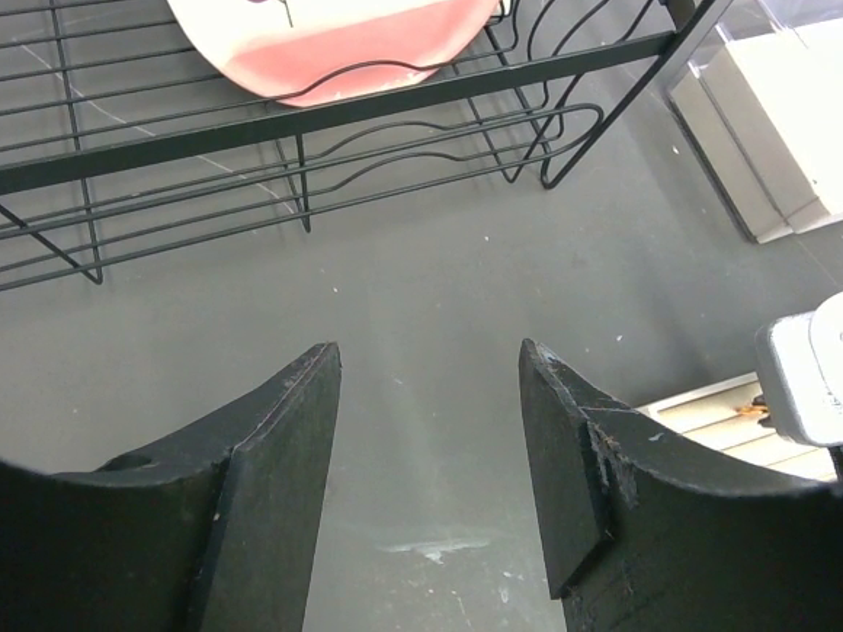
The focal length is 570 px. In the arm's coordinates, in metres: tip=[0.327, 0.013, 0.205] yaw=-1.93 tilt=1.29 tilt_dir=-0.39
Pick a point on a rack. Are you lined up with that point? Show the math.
Rack: at (103, 148)
Going straight down, the gripper lands at: (396, 451)
Offset right in the image ≈ -0.112 m
Offset up in the image ≈ 0.081 m
Image right, in the arm's axes = (cos(yaw), sin(yaw)) = (cos(-1.93), sin(-1.93)) = (-0.352, -0.936)
Image up, in the arm's axes = (-sin(yaw), cos(yaw)) = (0.936, -0.352)
Move = offset right × image right + offset up × image up = -0.112 × (-0.352, -0.936) + 0.081 × (0.936, -0.352) = (0.115, 0.076) m
Target = tip + move = (0.327, 0.013) + (0.115, 0.076) = (0.442, 0.089) m
Length of the move = √(0.115² + 0.076²) = 0.138 m
Lined up (within 0.02 m)? 0.138 ≥ 0.02, so no
